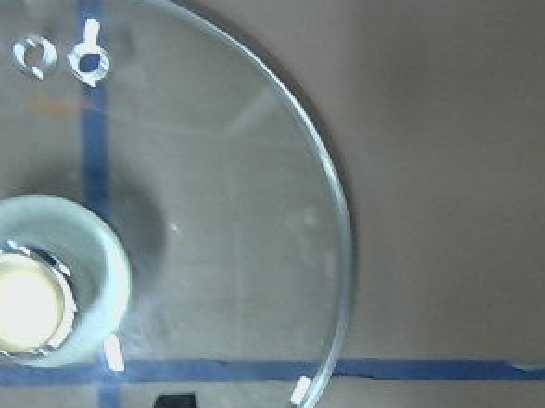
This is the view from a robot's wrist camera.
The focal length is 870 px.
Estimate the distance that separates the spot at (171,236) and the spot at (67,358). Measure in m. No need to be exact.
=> They're about 0.07 metres apart.
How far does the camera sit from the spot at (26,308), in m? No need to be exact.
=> Looks like 0.31 metres.
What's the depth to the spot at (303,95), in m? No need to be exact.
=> About 0.35 metres from the camera.
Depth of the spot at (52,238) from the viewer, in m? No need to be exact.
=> Roughly 0.32 metres.
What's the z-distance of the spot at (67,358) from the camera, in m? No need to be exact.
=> About 0.34 metres from the camera.
